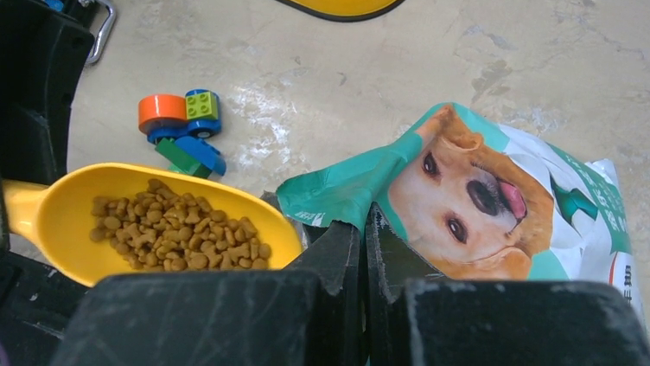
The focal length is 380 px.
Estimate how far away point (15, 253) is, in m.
0.461
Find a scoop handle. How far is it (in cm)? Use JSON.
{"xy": [24, 195], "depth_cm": 16.8}
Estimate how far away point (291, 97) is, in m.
0.501
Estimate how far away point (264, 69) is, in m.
0.516
